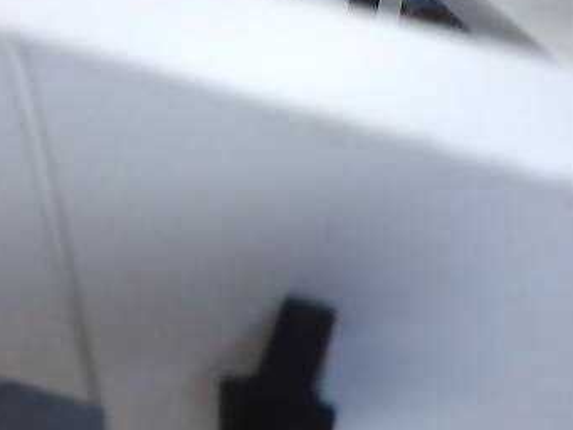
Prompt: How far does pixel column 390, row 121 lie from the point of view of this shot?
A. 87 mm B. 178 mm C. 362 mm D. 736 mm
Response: A

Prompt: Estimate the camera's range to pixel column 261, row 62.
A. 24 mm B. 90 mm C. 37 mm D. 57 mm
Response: B

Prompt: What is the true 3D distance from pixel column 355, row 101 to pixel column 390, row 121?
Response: 5 mm

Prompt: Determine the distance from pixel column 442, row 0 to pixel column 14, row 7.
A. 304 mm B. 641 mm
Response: A

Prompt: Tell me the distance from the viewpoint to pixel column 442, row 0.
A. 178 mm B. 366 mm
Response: B

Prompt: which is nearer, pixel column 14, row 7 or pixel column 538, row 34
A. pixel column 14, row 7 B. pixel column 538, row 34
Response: A

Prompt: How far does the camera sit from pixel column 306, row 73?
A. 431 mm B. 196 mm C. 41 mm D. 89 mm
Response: D

